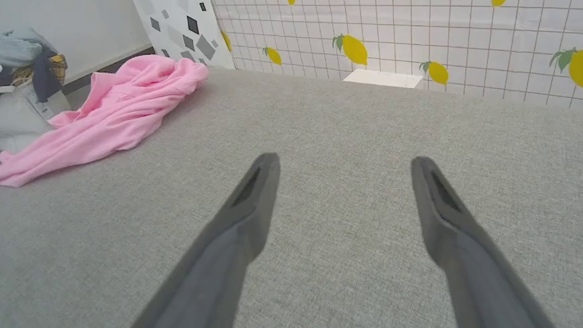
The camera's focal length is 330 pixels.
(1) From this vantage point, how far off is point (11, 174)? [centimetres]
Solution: approximately 41.0 centimetres
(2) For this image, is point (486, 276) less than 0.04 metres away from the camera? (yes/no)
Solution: no
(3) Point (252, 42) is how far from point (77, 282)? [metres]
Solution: approximately 1.054 metres
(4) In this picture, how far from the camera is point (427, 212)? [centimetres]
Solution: approximately 8.6 centimetres
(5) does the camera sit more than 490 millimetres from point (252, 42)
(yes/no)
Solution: yes
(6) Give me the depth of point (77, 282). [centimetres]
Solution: approximately 27.1 centimetres
